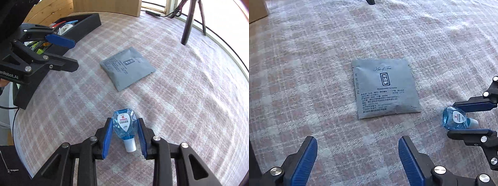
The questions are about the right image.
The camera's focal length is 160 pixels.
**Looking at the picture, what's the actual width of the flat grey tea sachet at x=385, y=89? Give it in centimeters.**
7.4 centimeters

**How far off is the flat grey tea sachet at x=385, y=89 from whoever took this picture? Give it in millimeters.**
178 millimeters

